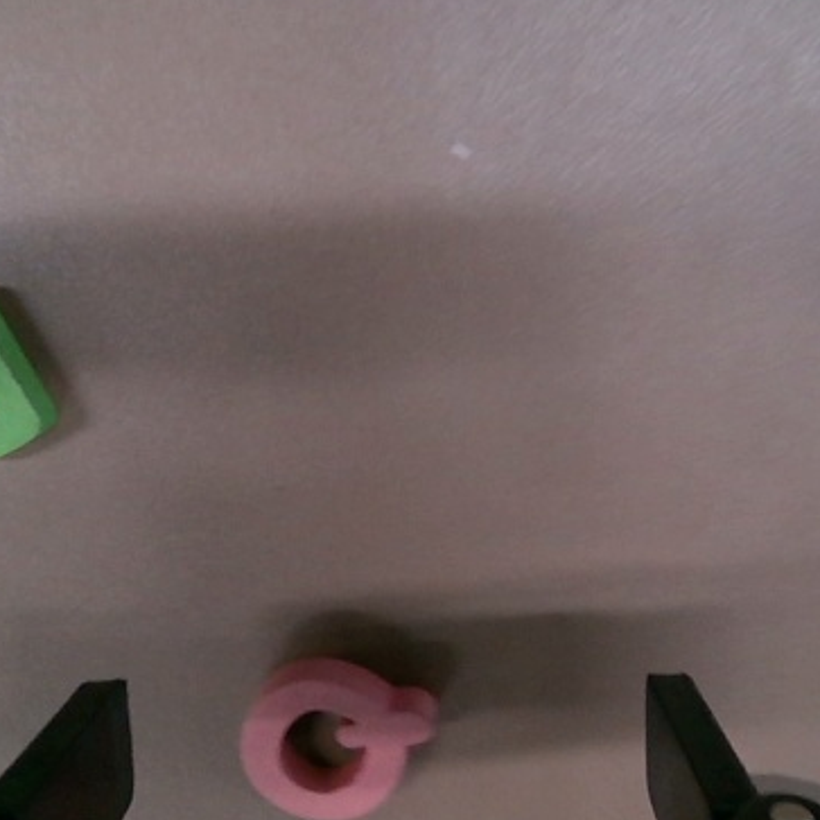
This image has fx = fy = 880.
* **the pink letter seen at [317, 744] left or right of hand:** left
* **vertical error from the gripper's centerline to the pink letter seen at [317, 744], wrist view (centimeters; count up as positive):** -2
